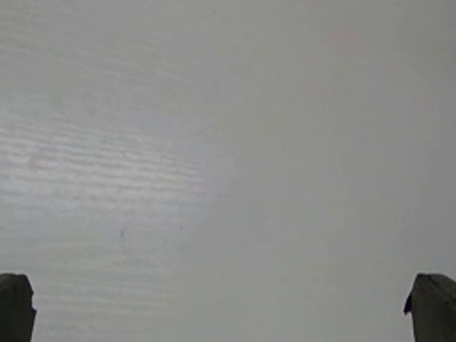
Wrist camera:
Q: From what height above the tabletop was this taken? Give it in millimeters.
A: 263 millimetres
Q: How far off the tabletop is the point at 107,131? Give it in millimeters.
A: 0 millimetres
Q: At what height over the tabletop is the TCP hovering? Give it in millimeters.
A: 146 millimetres
